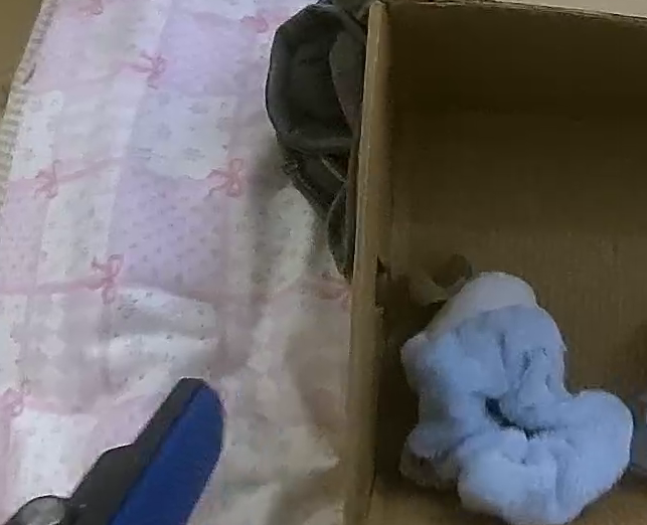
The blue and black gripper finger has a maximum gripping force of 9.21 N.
10 in — is the spot at (x=540, y=524) closer than that to the camera? Yes or no?
Yes.
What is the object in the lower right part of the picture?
A fluffy light blue scrunchie
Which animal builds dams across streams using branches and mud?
The beaver
How far away does the spot at (x=493, y=9) sit from the point where this was shot? Roughly is fine.
Close to 7 in.
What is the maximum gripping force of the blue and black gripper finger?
The gripper finger's maximum gripping force is 9.21 N.
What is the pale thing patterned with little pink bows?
A quilt or bed cover
How far is the spot at (x=250, y=257) from where the picture was taken? Roughly is fine.
13 in from the camera.
Which is nearer in depth, the dark garment at (x=315, y=105) or the spot at (x=108, y=38)?
The dark garment at (x=315, y=105) is in front.
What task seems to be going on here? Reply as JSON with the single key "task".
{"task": "moving soft items into or out of a cardboard box"}
